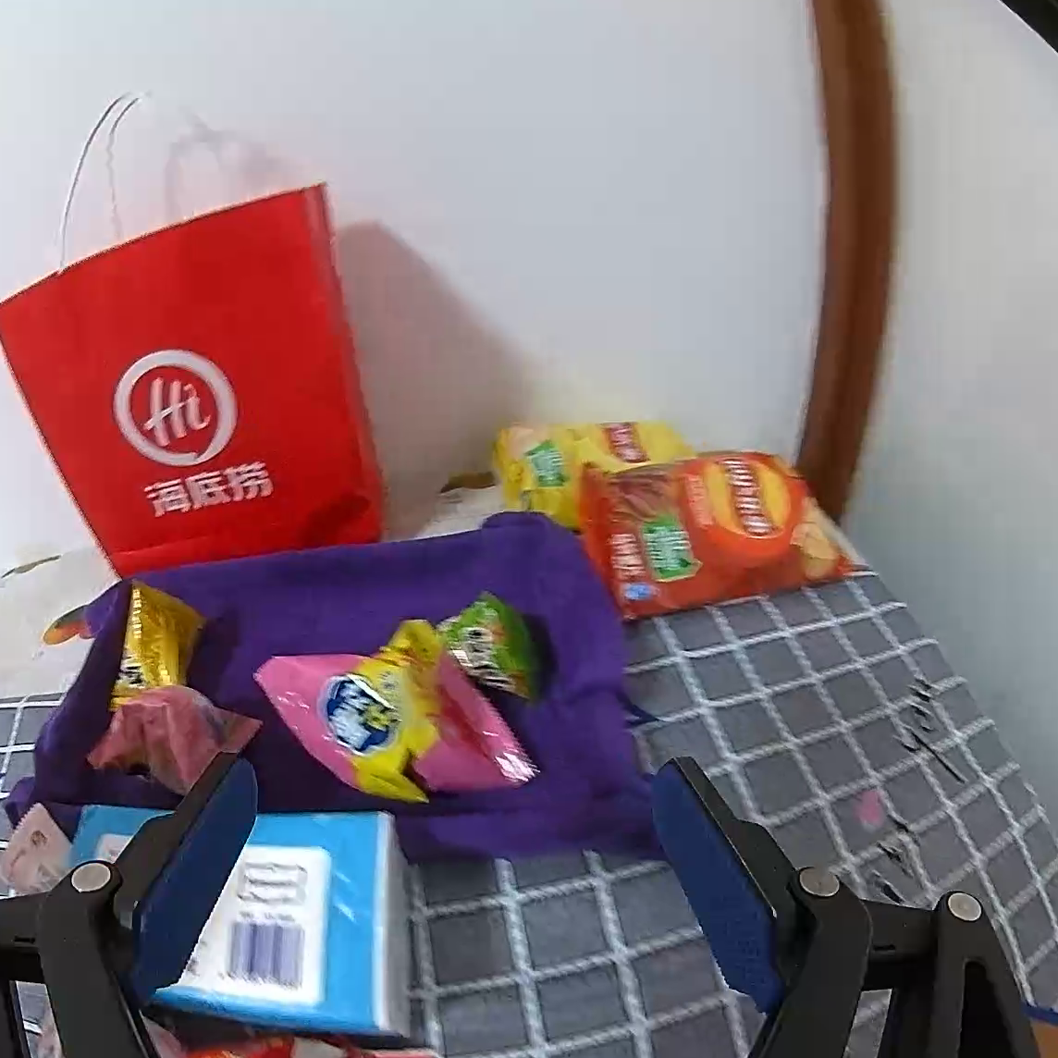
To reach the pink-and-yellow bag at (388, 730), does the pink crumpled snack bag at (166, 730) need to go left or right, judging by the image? right
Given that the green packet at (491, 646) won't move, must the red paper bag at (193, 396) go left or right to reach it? right
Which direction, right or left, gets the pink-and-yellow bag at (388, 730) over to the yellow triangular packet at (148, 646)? left
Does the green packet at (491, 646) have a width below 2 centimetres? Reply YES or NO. NO
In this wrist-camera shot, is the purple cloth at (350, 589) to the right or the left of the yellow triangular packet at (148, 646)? right
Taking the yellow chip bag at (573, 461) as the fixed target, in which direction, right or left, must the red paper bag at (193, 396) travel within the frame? right
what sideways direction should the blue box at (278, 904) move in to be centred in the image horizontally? right
